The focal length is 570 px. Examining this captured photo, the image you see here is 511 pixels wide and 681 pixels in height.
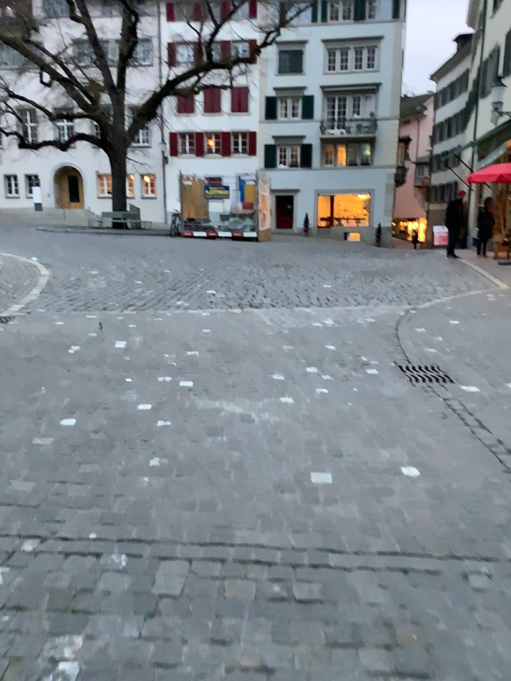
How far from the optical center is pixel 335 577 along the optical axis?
2045 millimetres

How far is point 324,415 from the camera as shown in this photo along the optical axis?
3711 millimetres

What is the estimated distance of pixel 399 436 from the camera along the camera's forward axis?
134 inches

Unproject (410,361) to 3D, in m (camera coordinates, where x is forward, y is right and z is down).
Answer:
(4.90, 1.35, 0.25)

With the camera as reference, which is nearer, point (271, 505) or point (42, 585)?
point (42, 585)

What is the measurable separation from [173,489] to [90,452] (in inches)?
24.2

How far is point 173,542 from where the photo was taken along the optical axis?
222cm

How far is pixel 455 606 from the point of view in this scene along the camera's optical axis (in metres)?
1.90

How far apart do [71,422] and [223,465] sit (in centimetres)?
106

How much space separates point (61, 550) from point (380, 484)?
149 cm

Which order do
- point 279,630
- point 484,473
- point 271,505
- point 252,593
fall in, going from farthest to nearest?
point 484,473 → point 271,505 → point 252,593 → point 279,630

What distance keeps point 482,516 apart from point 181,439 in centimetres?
161

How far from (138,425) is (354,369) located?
6.64 ft

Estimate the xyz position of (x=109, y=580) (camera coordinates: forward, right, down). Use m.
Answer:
(1.99, -0.51, 0.87)

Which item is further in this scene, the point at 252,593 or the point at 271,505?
the point at 271,505

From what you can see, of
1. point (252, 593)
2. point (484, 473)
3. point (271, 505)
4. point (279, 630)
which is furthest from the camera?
point (484, 473)

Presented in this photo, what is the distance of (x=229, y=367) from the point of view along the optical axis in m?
4.64

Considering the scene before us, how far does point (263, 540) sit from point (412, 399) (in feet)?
7.08

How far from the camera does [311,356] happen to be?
16.4 feet

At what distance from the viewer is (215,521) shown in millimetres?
2389

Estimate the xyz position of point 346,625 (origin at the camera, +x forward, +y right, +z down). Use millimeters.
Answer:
(1806, 292, 932)

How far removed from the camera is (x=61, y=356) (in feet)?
15.4
